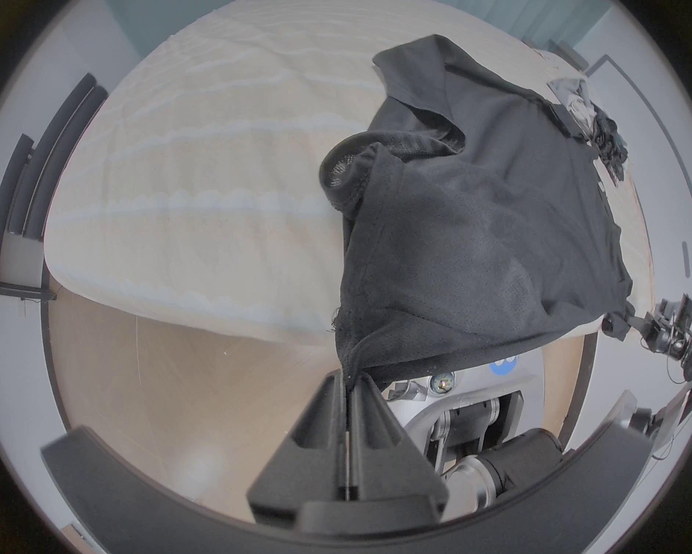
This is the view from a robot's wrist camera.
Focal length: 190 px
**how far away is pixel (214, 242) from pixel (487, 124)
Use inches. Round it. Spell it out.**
Eleven inches

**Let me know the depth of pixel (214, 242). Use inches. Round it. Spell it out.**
Five inches

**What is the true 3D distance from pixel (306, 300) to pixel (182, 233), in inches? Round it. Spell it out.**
Four inches

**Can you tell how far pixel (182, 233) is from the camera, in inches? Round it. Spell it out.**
Five inches

